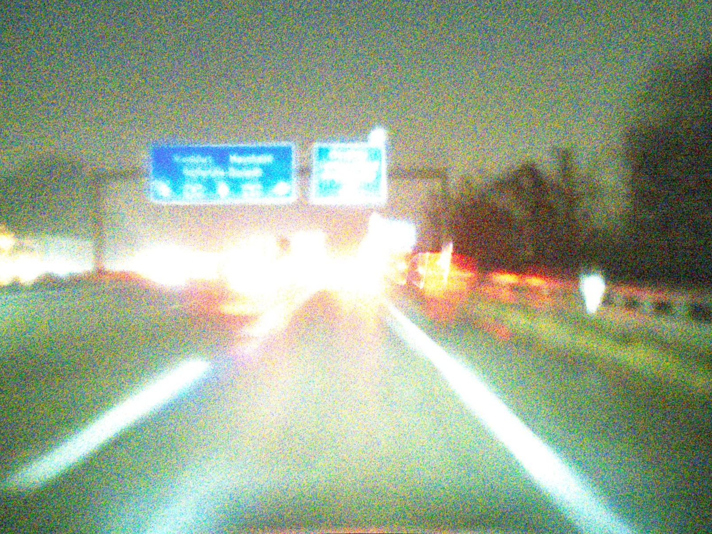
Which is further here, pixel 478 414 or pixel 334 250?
pixel 334 250

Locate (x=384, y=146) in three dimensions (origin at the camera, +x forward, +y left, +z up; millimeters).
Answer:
(46013, -1820, 7364)

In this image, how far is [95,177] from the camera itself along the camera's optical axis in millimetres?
44758

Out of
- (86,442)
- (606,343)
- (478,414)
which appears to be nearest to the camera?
(86,442)

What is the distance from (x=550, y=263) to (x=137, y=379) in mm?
21933

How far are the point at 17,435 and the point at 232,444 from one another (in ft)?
6.48

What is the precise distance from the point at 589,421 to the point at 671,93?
14.3m

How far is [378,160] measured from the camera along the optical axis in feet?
151

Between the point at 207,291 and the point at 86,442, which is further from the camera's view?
the point at 207,291

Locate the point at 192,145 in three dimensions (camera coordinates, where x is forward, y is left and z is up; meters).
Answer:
(45.99, 10.42, 7.41)

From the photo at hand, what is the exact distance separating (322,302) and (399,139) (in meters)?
11.1

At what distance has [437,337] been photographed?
593 inches

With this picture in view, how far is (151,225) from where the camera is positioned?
45952mm

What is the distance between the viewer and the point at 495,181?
39.1 metres

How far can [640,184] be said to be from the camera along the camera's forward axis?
66.2 ft

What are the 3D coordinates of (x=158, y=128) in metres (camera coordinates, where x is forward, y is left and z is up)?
(45.54, 12.48, 8.31)

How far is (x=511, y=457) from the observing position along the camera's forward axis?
5.88 metres

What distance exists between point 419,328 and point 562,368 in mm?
6299

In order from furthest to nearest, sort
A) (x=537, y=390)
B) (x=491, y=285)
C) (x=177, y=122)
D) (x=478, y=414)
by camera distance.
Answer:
(x=177, y=122) → (x=491, y=285) → (x=537, y=390) → (x=478, y=414)

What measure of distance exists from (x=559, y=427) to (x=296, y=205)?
39.8m

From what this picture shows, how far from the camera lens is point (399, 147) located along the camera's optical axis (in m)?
46.0

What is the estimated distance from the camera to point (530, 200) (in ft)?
123

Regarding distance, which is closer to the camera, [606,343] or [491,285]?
[606,343]
